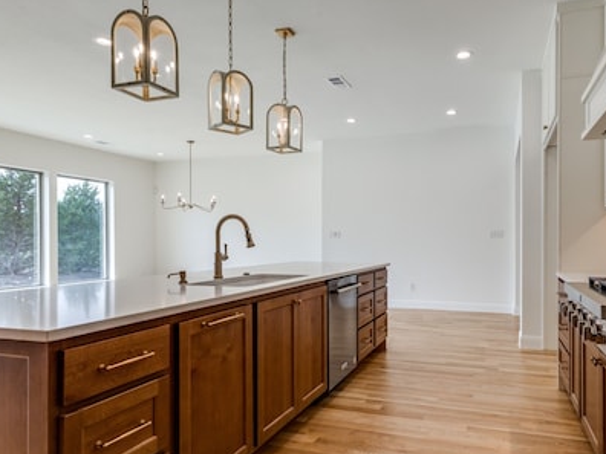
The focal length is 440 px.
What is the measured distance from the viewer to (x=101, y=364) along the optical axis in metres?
1.38

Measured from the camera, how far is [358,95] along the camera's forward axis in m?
5.18

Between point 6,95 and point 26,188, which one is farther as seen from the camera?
point 26,188

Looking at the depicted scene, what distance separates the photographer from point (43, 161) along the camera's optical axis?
25.7 ft

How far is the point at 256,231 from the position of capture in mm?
8935

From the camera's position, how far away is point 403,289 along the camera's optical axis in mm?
6906

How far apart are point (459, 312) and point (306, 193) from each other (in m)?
3.77

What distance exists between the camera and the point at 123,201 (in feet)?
30.7

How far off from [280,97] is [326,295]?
10.3ft

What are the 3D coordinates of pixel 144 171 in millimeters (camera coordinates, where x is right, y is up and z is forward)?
(-3208, 1129, 9874)

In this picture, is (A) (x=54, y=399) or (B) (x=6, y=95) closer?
(A) (x=54, y=399)

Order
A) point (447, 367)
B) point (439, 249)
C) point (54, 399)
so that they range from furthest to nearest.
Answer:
point (439, 249)
point (447, 367)
point (54, 399)

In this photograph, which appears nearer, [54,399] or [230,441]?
[54,399]

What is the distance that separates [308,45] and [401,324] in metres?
3.46

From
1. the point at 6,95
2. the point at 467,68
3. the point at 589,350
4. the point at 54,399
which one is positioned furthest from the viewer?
the point at 6,95

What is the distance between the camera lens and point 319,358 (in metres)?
2.80

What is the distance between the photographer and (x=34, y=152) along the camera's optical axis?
769 centimetres

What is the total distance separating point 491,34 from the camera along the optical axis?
347 centimetres

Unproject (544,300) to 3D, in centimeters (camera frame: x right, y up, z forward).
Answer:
(230, -70, 381)

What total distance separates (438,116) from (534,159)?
210 cm

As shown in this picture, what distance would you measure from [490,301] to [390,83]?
12.0 feet

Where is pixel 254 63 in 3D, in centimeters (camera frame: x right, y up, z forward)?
(-41, 153, 431)

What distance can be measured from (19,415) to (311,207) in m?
7.32
